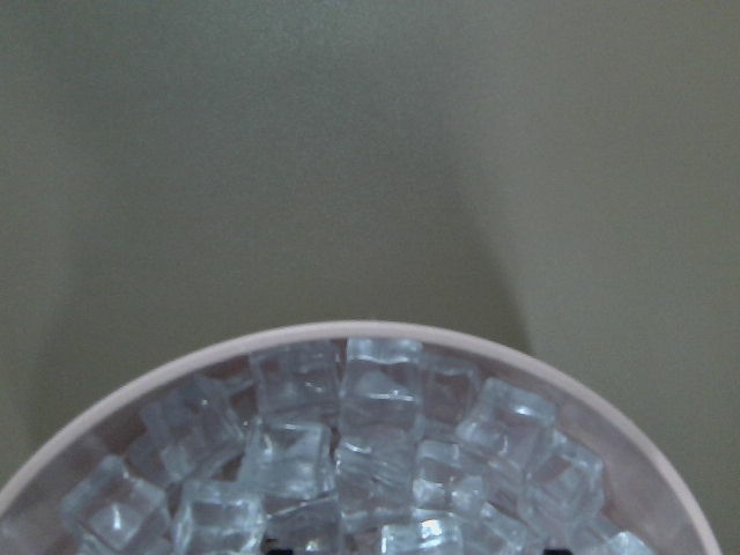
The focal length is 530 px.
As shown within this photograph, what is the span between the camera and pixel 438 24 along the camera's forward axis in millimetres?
211

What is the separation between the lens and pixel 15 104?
0.661ft

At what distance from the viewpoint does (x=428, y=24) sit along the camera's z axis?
21.1 centimetres

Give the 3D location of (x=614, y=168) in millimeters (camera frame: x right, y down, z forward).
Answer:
(101, -45, 222)

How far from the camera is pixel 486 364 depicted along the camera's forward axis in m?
0.157

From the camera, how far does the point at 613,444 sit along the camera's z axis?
142 mm

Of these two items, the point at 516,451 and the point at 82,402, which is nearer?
the point at 516,451

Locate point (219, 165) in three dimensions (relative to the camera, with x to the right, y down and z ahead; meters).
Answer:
(-0.060, -0.043, 0.209)

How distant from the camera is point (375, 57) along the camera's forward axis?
0.689 feet

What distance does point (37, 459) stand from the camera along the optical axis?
0.388ft

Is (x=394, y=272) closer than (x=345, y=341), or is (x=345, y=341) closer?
(x=345, y=341)

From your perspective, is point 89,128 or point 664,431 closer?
point 89,128

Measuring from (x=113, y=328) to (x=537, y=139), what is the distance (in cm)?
18.7

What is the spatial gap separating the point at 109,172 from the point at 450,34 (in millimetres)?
144

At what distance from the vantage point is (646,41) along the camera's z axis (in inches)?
8.58

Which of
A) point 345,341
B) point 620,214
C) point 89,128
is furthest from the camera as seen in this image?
point 620,214

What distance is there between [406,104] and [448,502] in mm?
148

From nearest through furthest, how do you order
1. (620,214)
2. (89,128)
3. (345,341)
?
1. (345,341)
2. (89,128)
3. (620,214)

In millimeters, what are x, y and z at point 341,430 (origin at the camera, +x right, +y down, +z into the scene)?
(-9, 45, 157)

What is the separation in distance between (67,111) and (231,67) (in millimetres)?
64

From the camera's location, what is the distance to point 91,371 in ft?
0.699

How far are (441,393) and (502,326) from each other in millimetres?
74

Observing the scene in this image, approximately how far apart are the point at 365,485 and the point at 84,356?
12.5 cm
